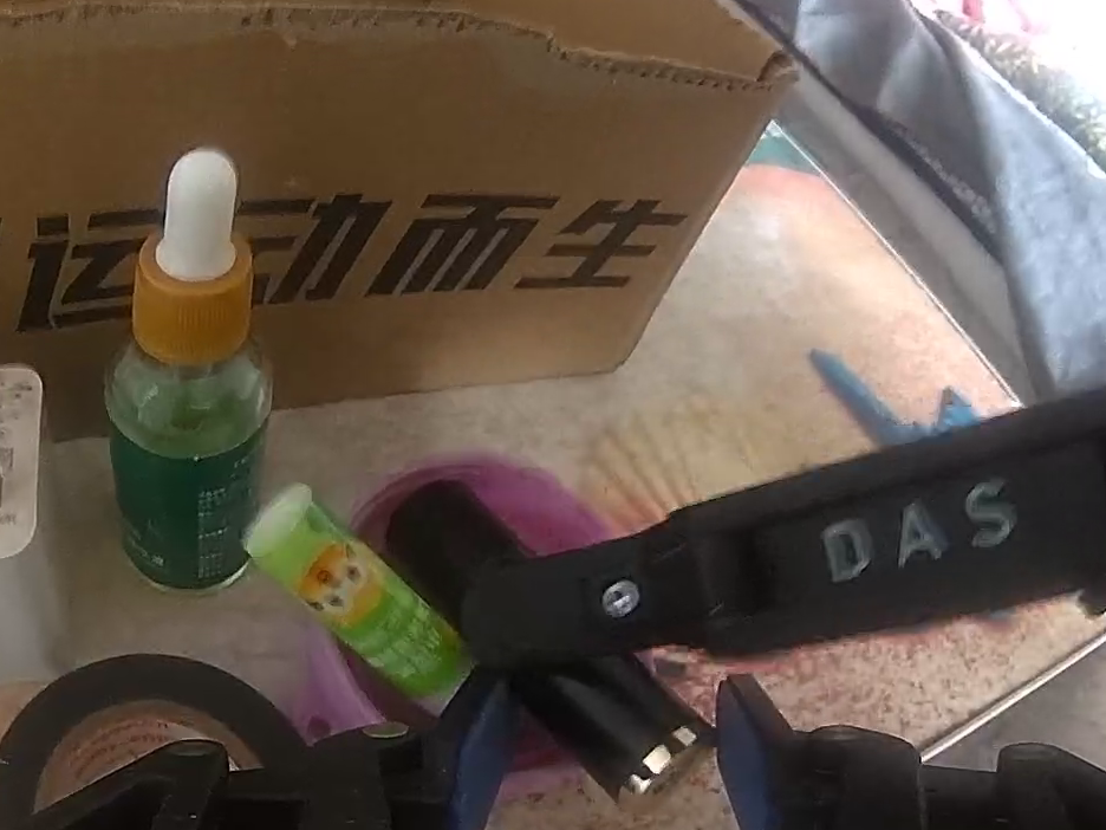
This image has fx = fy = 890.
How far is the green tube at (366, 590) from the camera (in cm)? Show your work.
Real size ≈ 1.6 cm
Edges: (328, 631), (390, 566)
Size in pixels = √((390 - 328)² + (631 - 566)²) = 90 px
Distance = focal length × real size / size in pixels = 890 × 1.6 / 90 = 15.8 cm
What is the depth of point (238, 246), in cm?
12.7
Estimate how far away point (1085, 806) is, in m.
0.081
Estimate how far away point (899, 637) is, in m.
0.246
